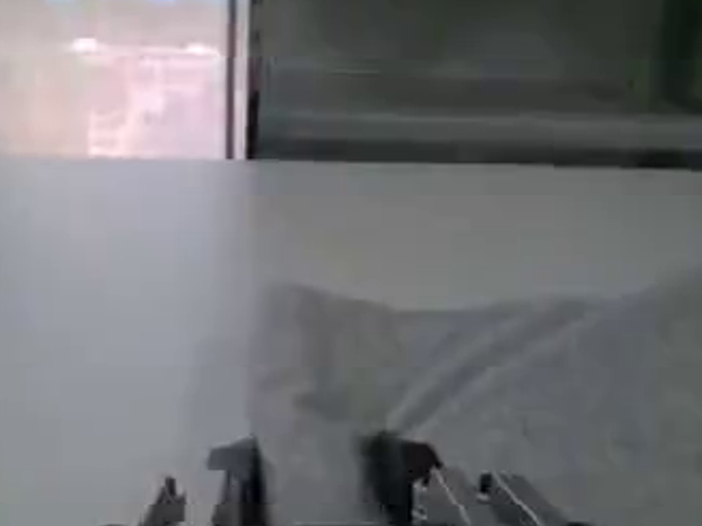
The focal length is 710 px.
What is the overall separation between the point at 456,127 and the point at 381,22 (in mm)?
410

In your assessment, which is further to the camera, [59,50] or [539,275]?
[59,50]

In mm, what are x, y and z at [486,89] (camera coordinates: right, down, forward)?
(262, -341, 1440)

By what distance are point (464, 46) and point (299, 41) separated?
0.35m

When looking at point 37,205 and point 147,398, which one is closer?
point 147,398

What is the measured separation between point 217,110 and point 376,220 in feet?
4.20

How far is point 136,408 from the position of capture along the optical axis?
0.25 meters

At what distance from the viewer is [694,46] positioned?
1.55 meters

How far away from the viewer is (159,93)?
1.63 metres

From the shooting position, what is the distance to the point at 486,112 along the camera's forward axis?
48.57 inches

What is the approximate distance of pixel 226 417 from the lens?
0.25m

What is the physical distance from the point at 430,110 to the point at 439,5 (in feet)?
1.24

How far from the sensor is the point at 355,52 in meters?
1.48

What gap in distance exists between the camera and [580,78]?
1.60m

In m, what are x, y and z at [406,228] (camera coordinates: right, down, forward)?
(0.034, -0.021, 0.458)

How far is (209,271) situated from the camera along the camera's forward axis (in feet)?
1.21

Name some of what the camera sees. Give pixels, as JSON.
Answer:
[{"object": "shirt", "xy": [623, 424]}]

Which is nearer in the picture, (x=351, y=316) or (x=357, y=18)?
(x=351, y=316)
